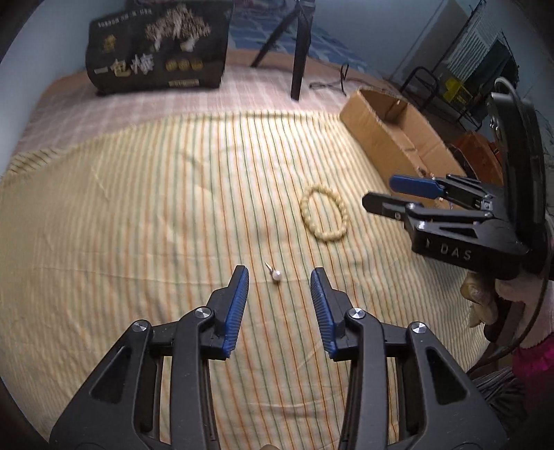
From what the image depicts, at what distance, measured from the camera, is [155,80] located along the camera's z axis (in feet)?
0.760

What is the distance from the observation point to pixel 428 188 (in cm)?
16.8

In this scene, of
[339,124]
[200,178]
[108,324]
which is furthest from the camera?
[339,124]

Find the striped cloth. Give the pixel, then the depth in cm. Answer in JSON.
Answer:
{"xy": [156, 215], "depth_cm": 17.3}

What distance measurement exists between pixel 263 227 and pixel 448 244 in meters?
0.151

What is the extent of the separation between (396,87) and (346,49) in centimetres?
131.5

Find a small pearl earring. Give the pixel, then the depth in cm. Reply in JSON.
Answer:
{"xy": [276, 274], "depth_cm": 17.8}

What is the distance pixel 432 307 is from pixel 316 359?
0.176m

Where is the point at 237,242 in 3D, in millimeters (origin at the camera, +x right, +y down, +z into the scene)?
(-36, 20, 184)

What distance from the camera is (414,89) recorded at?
5.517 ft

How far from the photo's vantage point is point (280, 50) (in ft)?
1.503

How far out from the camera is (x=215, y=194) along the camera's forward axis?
199 mm

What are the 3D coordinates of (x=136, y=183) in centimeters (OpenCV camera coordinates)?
(-14.1, -3.5, 17.8)

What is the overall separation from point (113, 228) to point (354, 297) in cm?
23.8

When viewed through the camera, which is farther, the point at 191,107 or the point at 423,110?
the point at 423,110

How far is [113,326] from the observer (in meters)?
0.119

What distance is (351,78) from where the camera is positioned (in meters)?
0.437

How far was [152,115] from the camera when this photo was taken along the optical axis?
8.75 inches

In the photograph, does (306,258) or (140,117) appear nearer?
(306,258)
